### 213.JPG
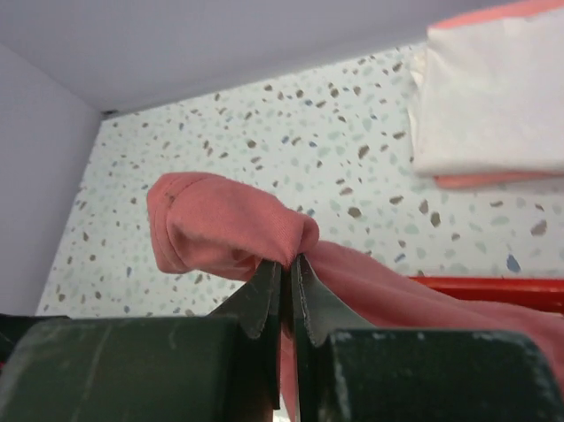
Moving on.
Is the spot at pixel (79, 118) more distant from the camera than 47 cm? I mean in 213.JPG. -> Yes.
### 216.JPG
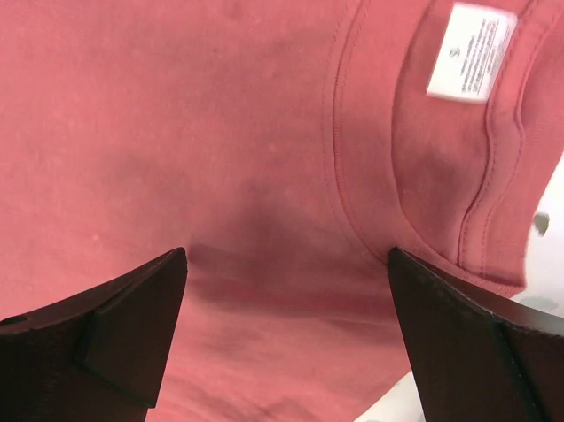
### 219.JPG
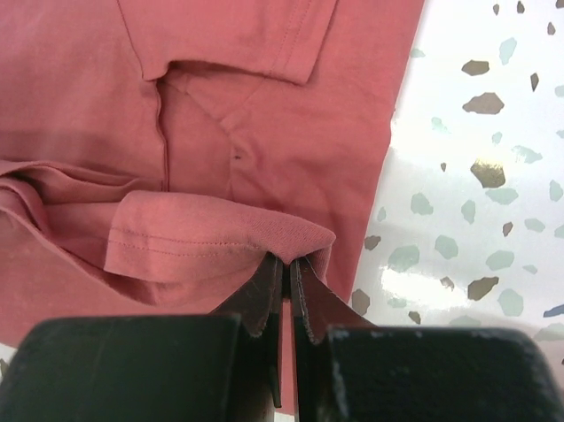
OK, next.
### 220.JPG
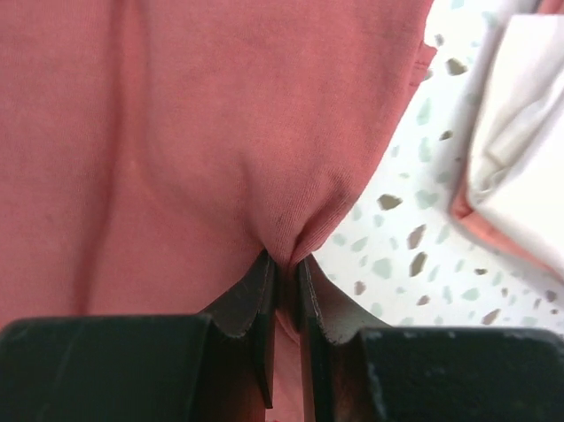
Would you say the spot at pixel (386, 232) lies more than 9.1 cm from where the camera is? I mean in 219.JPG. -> Yes.
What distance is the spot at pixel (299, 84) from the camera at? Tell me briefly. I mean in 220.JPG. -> The depth of the spot at pixel (299, 84) is 12.2 cm.
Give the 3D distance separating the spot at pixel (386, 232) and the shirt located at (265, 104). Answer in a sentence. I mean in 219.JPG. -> The shirt located at (265, 104) lies at a distance from the spot at pixel (386, 232) of about 10.7 cm.
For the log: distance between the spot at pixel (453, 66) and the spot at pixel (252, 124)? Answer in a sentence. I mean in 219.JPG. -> The distance separating the spot at pixel (453, 66) and the spot at pixel (252, 124) is roughly 11.9 cm.
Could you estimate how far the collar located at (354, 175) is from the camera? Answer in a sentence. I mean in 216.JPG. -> The collar located at (354, 175) is at a depth of 13.6 cm.
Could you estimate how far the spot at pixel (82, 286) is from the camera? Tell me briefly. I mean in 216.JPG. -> The spot at pixel (82, 286) sits 17.2 cm from the camera.
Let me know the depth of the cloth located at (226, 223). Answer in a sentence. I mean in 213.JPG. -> The distance from the camera to the cloth located at (226, 223) is 13.2 cm.
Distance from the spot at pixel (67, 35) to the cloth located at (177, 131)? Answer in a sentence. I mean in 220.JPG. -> The vector from the cloth located at (177, 131) to the spot at pixel (67, 35) has a length of 4.8 cm.
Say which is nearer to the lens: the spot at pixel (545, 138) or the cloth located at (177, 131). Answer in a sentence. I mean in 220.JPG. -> When the spot at pixel (545, 138) and the cloth located at (177, 131) are compared by distance to the camera, the closer is the cloth located at (177, 131).
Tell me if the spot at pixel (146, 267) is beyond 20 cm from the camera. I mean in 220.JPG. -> No.
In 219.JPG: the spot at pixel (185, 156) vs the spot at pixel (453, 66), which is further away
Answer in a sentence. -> Given the spot at pixel (185, 156) and the spot at pixel (453, 66), the farther one from the lens is the spot at pixel (185, 156).
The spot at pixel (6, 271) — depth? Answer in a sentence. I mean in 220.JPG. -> The photo places the spot at pixel (6, 271) at a depth of 13.8 cm.
